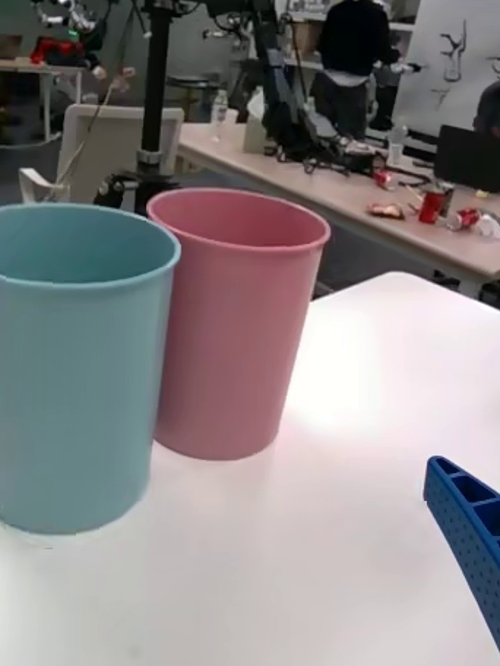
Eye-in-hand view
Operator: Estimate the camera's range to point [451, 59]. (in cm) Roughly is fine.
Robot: 600cm
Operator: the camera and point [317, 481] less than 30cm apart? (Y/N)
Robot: N
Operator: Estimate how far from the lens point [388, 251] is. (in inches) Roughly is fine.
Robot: 150in
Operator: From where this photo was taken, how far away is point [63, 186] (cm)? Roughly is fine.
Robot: 192cm
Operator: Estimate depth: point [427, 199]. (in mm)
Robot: 1744mm
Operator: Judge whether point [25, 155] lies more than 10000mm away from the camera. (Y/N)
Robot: N
